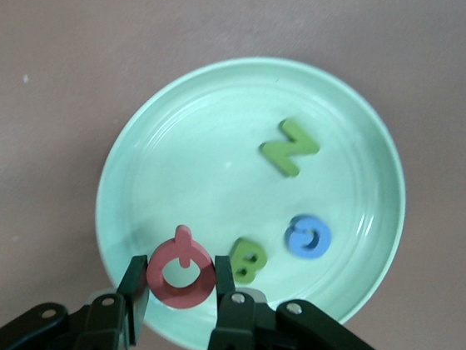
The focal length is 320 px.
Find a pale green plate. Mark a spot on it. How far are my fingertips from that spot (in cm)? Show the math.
Where the fingertips would meet: pixel (180, 272), depth ~ 16.4 cm
Pale green plate: pixel (183, 162), depth ~ 21.8 cm
Ahead = object depth - fingertip depth = 21.8 - 16.4 = 5.4 cm
Right of the fingertips ~ -0.1 cm
Down from the fingertips ~ -5.5 cm
Straight-line distance = sqrt(ahead**2 + right**2 + down**2) = sqrt(5.4**2 + (-0.1)**2 + (-5.5)**2) = 7.7 cm
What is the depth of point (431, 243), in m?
0.24
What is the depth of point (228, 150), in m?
0.22
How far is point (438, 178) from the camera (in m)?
0.23
